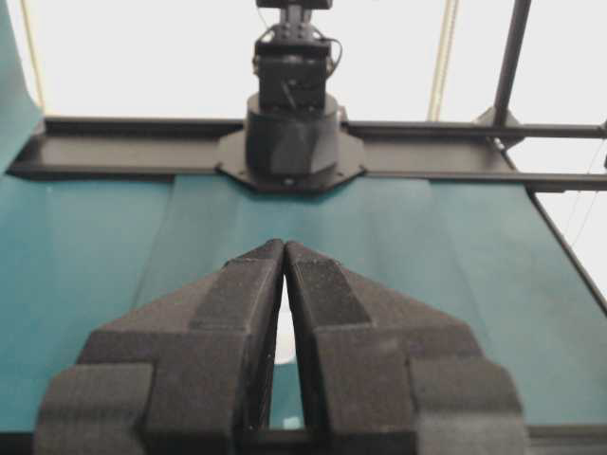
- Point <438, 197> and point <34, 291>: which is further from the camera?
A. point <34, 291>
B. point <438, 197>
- B
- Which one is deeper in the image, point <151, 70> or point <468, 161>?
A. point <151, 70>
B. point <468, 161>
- A
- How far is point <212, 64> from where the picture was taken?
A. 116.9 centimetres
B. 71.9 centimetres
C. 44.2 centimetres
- A
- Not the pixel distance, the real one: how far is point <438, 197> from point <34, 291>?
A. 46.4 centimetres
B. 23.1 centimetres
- A
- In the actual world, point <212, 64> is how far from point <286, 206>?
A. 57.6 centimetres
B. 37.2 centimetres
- A
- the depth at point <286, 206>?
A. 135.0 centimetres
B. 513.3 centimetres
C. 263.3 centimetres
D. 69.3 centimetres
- D
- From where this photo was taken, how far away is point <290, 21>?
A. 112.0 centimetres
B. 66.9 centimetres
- B
